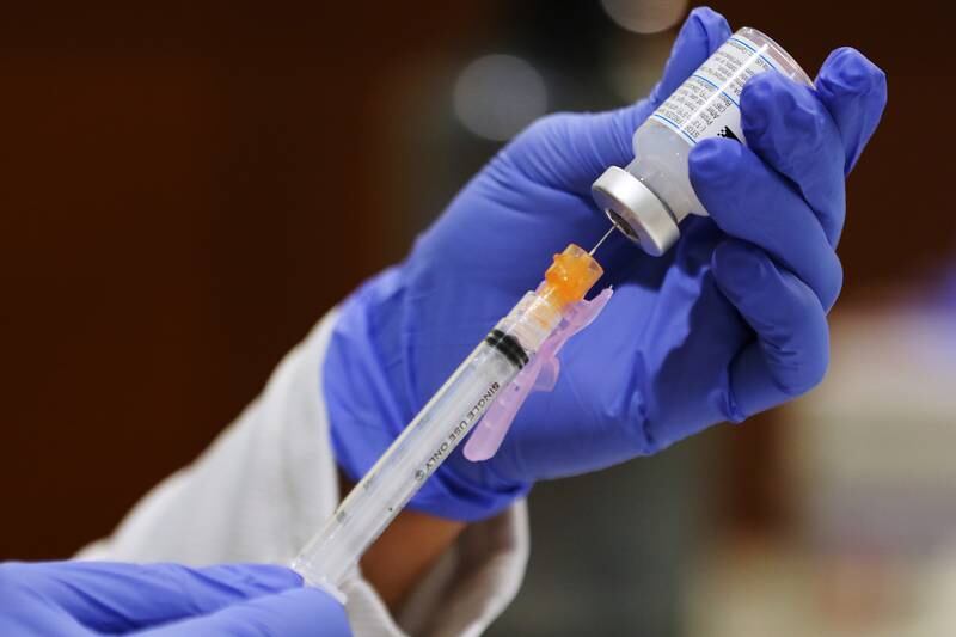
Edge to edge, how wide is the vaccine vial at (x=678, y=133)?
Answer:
~0.9 inches
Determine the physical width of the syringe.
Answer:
~0.4 inches
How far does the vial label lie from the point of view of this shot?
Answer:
~11.8 inches
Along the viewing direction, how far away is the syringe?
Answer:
~12.7 inches
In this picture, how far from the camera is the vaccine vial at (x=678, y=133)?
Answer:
~11.8 inches
